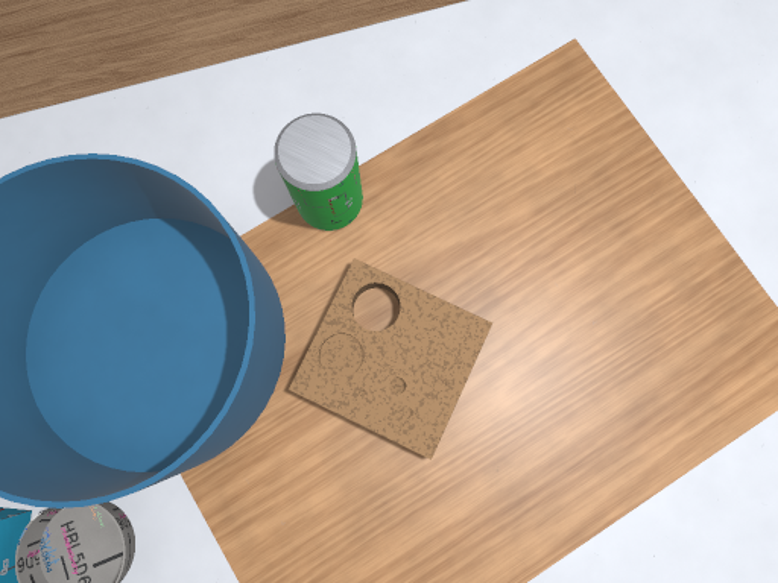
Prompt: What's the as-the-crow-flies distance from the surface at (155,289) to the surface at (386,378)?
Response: 9.4 in

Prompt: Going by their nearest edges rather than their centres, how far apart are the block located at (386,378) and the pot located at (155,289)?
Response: 0.6 in

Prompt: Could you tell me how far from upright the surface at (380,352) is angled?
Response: 90°

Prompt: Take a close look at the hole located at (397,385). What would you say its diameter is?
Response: 0.6 in

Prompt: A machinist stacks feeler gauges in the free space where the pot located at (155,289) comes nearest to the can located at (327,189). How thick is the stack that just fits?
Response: 2.2 in

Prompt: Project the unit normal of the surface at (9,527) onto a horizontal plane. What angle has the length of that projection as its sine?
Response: 90°

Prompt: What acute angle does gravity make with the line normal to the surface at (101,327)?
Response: 0°

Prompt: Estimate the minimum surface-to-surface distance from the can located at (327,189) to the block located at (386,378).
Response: 1.5 in

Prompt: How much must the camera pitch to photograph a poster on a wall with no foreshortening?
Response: 80°

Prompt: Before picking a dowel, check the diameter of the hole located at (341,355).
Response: 1.6 in

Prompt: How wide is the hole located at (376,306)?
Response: 1.8 in

